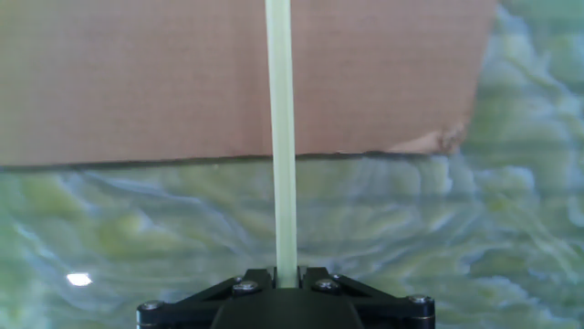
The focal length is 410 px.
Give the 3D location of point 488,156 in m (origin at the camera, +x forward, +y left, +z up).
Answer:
(0.279, -0.130, 0.003)

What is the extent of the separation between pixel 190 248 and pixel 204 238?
0.014 meters

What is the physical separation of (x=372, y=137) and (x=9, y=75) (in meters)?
0.204

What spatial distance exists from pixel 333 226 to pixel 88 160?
16.6 cm

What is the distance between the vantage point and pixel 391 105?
0.795 feet

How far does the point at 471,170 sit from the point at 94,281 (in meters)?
0.283

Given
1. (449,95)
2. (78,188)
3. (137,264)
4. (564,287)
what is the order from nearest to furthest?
1. (449,95)
2. (78,188)
3. (137,264)
4. (564,287)

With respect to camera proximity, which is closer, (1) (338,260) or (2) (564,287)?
(1) (338,260)

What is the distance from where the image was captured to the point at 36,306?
0.316 meters

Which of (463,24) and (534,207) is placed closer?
(463,24)

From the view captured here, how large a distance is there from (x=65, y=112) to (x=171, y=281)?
0.149 metres

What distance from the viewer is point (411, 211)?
297 mm

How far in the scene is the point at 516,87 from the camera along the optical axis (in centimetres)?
25.4

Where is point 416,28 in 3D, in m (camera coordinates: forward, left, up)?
(0.222, -0.065, 0.071)

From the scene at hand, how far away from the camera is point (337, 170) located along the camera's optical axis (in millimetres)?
276

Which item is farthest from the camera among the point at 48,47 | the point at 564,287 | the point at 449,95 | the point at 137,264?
the point at 564,287

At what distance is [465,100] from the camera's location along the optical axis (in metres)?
0.243

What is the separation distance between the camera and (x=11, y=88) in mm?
221

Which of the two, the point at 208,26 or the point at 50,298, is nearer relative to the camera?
the point at 208,26

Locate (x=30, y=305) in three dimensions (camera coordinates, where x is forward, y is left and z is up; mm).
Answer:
(315, 201, -110)

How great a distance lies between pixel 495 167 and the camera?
0.283m

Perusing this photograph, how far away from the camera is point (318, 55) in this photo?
22.5 cm

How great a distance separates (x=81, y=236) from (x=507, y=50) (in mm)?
299
